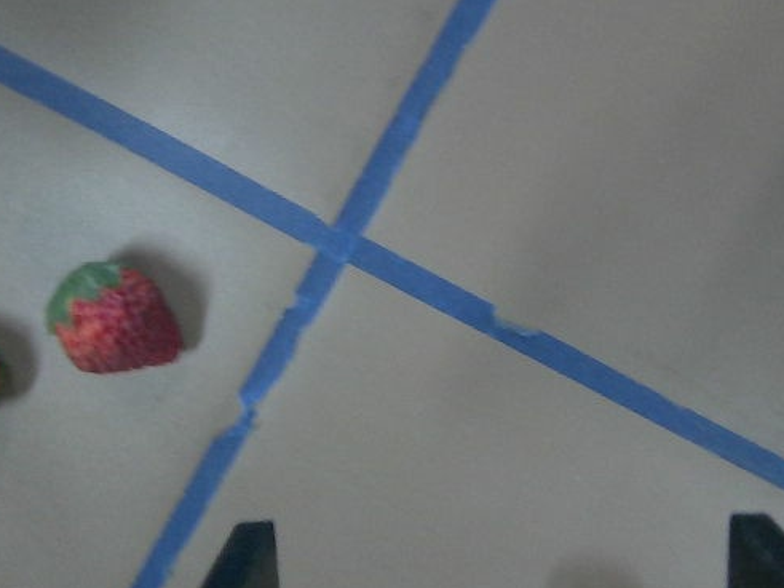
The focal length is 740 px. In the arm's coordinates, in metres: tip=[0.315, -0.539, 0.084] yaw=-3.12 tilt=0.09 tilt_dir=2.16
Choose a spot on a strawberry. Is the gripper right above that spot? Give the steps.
Strawberry: pixel (110, 317)
Where the gripper would land: (468, 397)
Offset right in the picture ≈ -0.101 m
Offset up in the picture ≈ 0.038 m
Picture right, in the arm's axes = (cos(yaw), sin(yaw)) = (cos(-3.12), sin(-3.12)) = (-1.000, -0.022)
Picture up, in the arm's axes = (-sin(yaw), cos(yaw)) = (0.022, -1.000)
Move = offset right × picture right + offset up × picture up = -0.101 × (-1.000, -0.022) + 0.038 × (0.022, -1.000) = (0.102, -0.036) m
New position = tip + move = (0.315, -0.539) + (0.102, -0.036) = (0.417, -0.575) m
Distance to move = √(0.102² + (-0.036)²) = 0.108 m
Lined up (within 0.02 m)? 0.108 ≥ 0.02, so no
